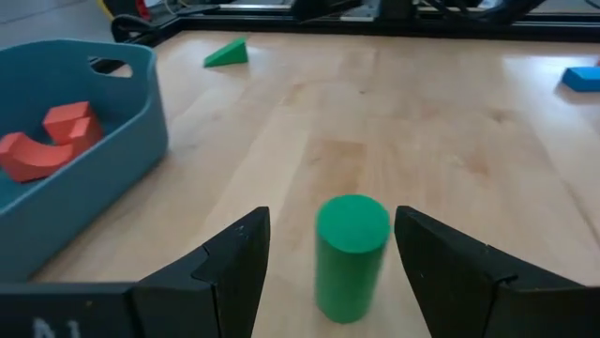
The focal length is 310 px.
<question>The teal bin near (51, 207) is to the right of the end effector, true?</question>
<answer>no</answer>
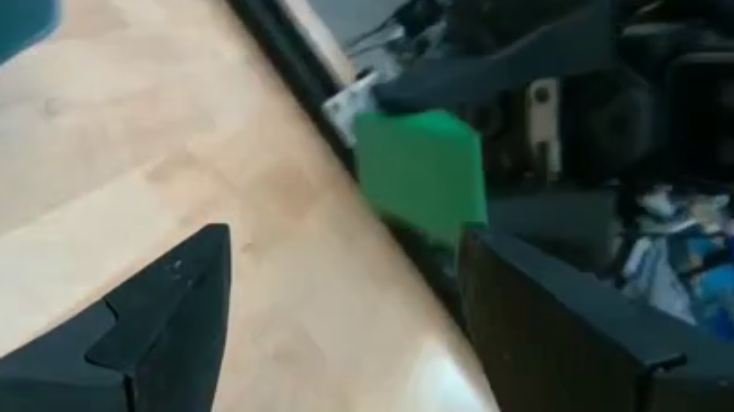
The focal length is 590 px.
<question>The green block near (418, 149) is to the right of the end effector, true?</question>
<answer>yes</answer>
